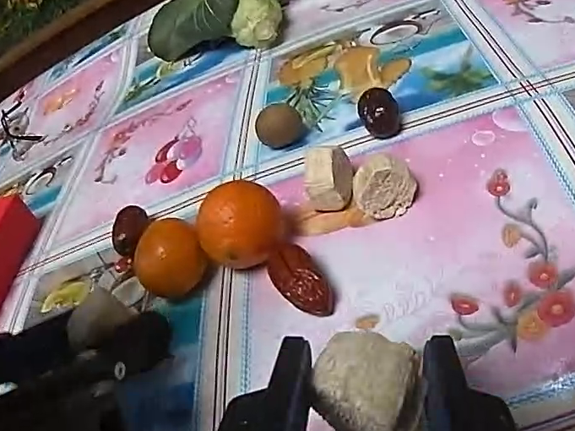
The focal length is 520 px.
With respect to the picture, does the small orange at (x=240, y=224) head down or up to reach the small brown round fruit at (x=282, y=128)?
up
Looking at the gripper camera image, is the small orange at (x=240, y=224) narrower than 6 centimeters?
Yes.
